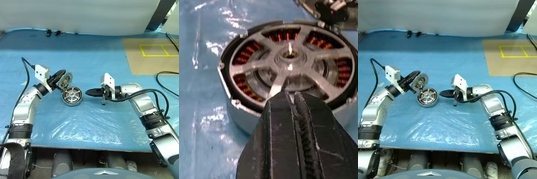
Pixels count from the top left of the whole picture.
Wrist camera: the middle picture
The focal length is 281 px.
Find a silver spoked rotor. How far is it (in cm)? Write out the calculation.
Pixel: (264, 38)
Edges: (229, 68), (354, 60)
Apparent size = √((354 - 229)² + (68 - 60)²) = 125 px
Physical size ≈ 8.0 cm
Depth = focal length · physical size / apparent size = 281 · 8.0 / 125 = 18.0 cm
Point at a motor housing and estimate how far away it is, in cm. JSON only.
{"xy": [249, 110], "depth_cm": 15.8}
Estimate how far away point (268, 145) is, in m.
0.07
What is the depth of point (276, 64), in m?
0.18
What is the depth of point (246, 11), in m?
0.29
